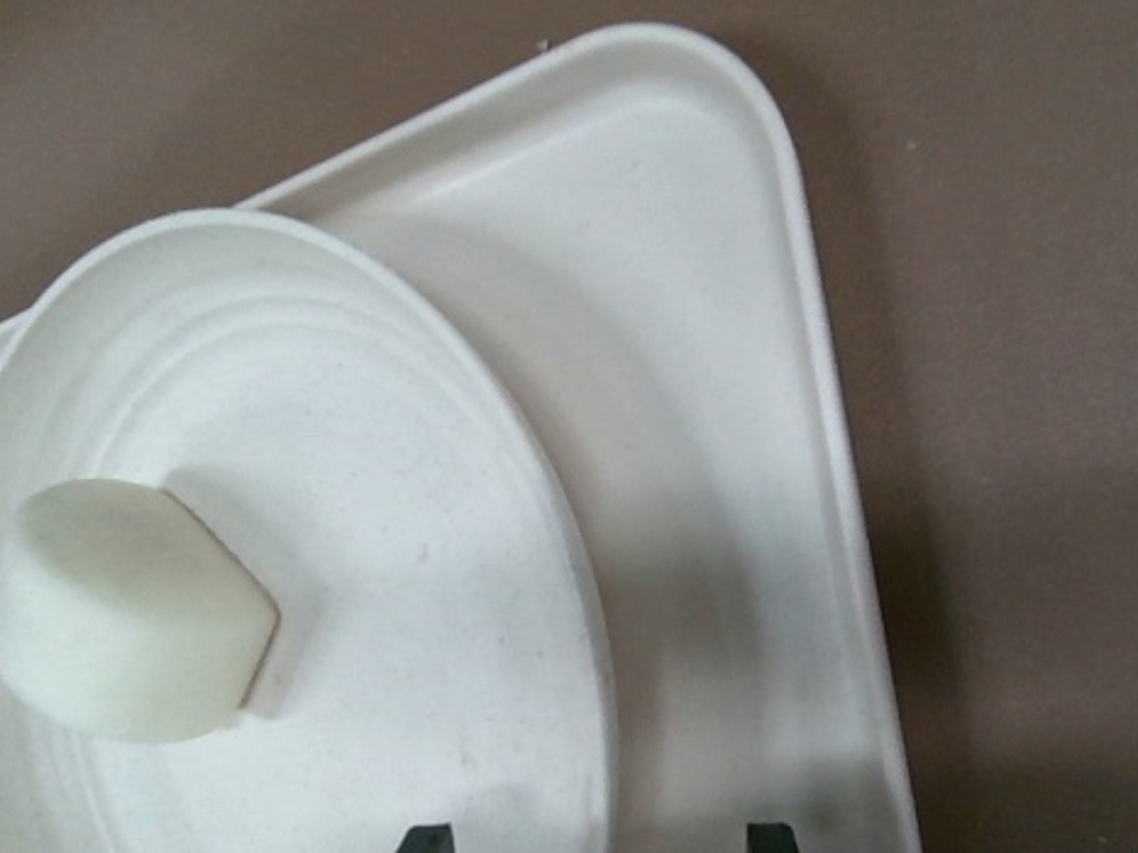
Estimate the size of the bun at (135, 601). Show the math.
Real span ~ 5.6 cm
Edge pixels: (91, 735), (171, 496)
Apparent span = sqrt((171 - 91)**2 + (735 - 496)**2) = 252 px
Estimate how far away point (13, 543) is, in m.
0.194
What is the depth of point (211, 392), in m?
0.218
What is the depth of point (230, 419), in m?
0.218
